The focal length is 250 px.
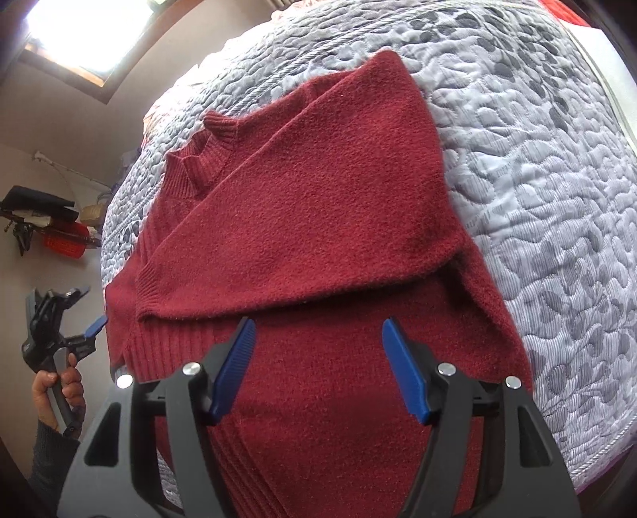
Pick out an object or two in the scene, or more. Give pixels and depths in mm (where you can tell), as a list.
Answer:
- red sweater (318, 222): 166 mm
- collar (198, 159): 253 mm
- quilted bed (537, 167)

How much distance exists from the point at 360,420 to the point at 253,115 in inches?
11.02

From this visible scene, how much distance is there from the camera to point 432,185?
128mm

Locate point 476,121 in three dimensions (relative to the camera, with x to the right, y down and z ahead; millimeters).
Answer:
(112, -101, 128)

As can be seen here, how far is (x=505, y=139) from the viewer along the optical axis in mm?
119

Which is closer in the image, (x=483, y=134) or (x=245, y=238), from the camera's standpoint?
(x=483, y=134)

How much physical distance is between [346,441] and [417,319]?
101 millimetres

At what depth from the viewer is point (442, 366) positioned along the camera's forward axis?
7.2cm

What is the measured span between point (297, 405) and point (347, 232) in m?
0.13

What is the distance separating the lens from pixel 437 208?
0.13 m

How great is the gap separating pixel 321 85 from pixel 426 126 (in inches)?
4.04

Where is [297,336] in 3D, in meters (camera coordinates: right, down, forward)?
(-0.016, 0.054, 0.170)

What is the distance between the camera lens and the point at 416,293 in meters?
0.14

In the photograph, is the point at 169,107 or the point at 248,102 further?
the point at 169,107

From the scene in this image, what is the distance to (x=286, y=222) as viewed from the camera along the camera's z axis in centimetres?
18.0

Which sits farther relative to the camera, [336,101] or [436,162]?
[336,101]

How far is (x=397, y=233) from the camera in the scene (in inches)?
5.38

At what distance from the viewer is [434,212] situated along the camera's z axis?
0.13m
